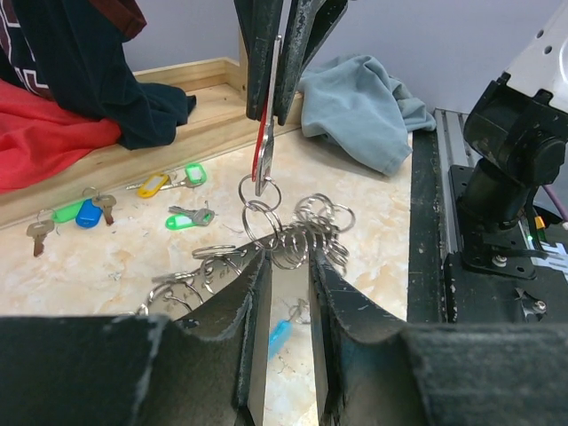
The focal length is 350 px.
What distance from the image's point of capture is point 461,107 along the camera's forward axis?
648mm

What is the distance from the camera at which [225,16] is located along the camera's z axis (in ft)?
2.176

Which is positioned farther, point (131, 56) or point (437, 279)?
point (131, 56)

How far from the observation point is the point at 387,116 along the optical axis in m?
0.495

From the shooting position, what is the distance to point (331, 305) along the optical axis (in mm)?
86

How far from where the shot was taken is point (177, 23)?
695 mm

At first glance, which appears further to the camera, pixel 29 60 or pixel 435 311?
pixel 29 60

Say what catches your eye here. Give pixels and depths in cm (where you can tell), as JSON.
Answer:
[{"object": "keyring", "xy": [288, 251]}, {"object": "red-tagged key", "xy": [264, 151], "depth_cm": 12.6}]

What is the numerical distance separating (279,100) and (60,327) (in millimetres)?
102

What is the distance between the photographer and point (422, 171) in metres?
0.517

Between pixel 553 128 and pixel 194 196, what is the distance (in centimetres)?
36.9

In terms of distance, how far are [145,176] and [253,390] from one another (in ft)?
1.319

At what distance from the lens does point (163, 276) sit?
1.066 ft

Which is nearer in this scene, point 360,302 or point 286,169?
point 360,302

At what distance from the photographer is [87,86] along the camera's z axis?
33.7 centimetres

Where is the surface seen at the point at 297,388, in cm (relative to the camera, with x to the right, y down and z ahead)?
(0.7, 12.9, 25.5)

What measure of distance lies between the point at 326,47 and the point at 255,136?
0.268 metres

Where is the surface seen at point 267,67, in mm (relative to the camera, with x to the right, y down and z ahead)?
(-7, -49, 115)
